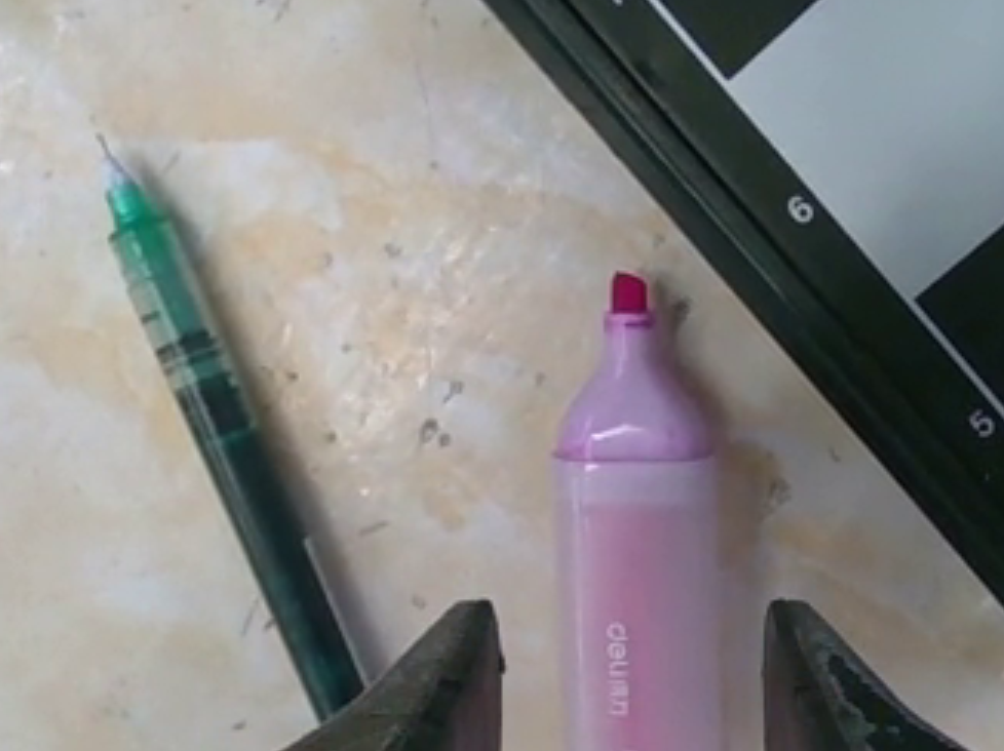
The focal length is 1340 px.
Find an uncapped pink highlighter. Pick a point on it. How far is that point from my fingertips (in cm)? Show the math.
Where the fingertips would meet: pixel (633, 624), depth ≈ 14.9 cm
Uncapped pink highlighter: pixel (642, 709), depth ≈ 19.0 cm
Ahead = object depth - fingertip depth = 19.0 - 14.9 = 4.1 cm
Right of the fingertips ≈ 0.0 cm
Down from the fingertips ≈ 1.8 cm
Total distance = sqrt(ahead^2 + right^2 + down^2) = sqrt(4.1^2 + 0.0^2 + 1.8^2) = 4.5 cm
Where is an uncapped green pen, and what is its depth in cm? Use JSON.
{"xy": [229, 435], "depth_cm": 19.6}
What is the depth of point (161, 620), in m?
0.21
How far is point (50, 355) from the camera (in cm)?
20.4
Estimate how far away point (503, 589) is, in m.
0.20
